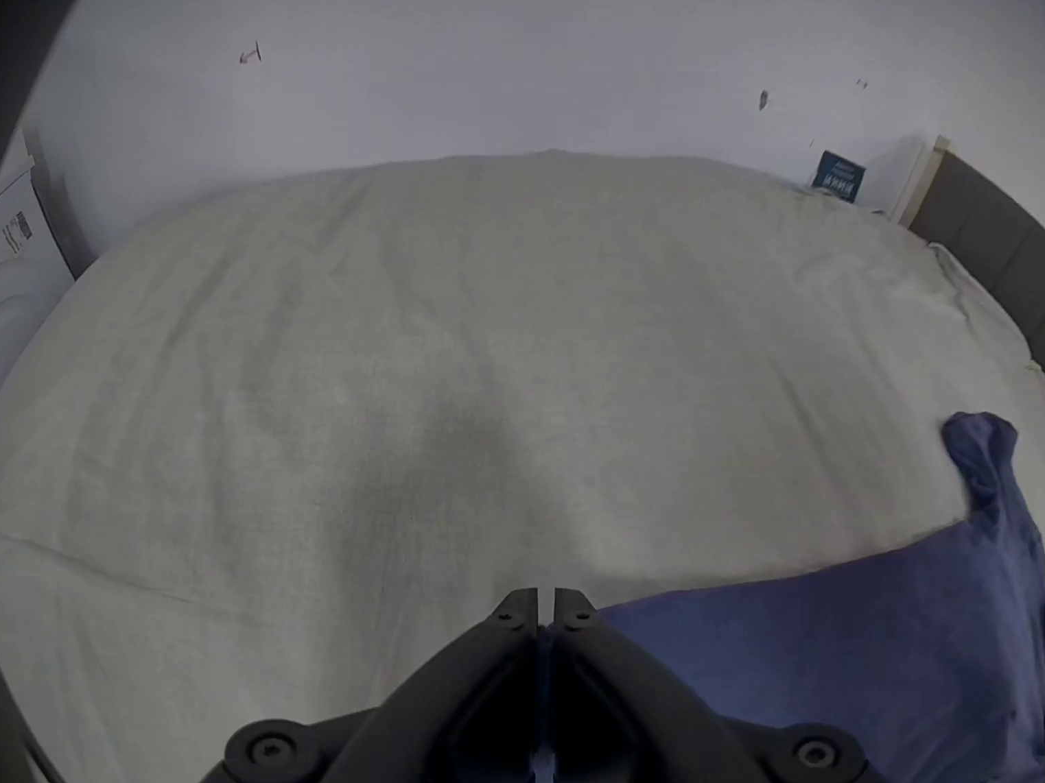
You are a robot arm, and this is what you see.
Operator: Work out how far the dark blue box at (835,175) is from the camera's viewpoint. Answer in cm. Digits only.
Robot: 66
